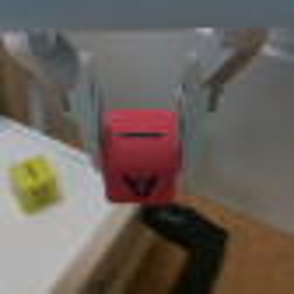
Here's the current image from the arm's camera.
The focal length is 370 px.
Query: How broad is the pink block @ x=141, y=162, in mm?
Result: I'd estimate 37 mm.
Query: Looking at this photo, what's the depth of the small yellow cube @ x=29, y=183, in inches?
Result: About 13.4 in.
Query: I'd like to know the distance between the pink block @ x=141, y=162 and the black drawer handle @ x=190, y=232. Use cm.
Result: Roughly 15.5 cm.
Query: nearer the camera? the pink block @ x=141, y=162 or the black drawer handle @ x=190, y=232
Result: The pink block, I think.
